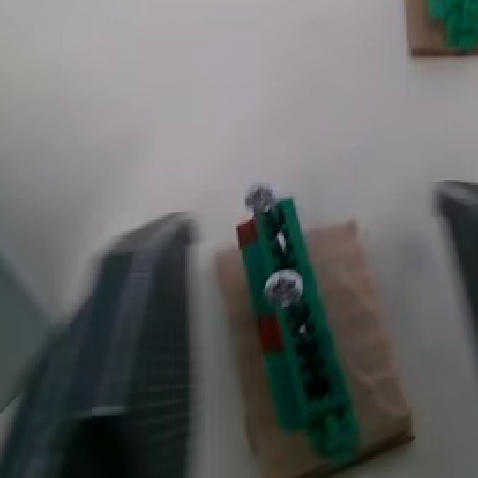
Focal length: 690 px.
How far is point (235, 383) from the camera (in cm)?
12.7
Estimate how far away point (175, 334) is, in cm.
8.3
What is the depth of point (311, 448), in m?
0.112
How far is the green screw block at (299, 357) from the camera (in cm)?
11.3
